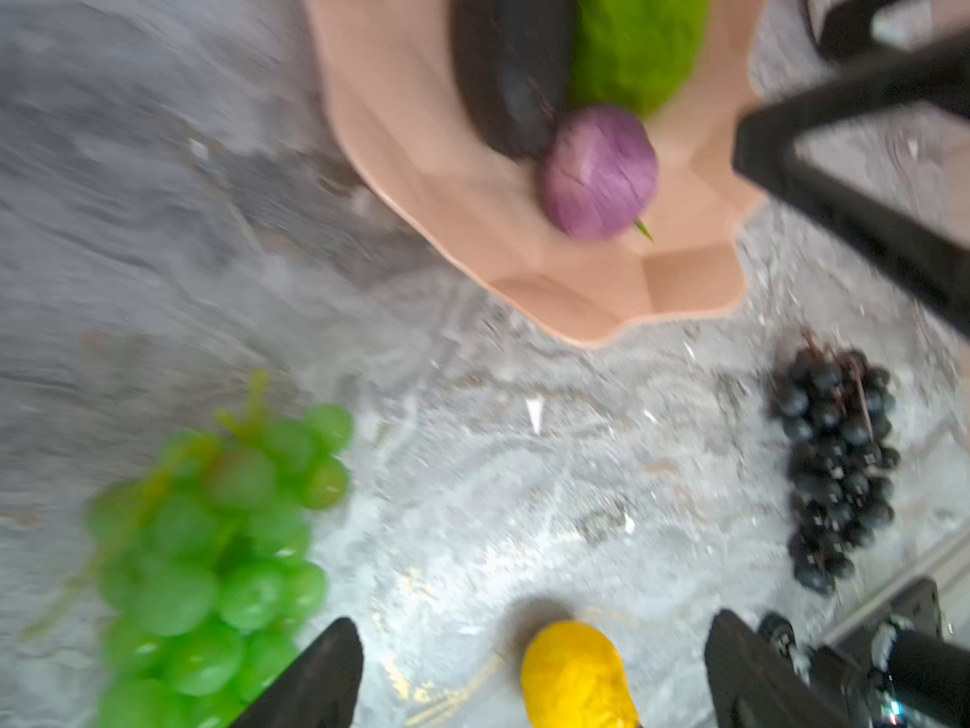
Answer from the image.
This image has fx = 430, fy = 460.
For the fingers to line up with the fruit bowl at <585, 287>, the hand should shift 2.9 centimetres to the right.
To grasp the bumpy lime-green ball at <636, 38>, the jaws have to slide right.
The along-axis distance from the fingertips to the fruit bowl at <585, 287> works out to 15.1 centimetres.
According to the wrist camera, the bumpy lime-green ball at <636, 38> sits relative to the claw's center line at 13.5 centimetres up.
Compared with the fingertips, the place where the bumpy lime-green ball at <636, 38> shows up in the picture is higher.
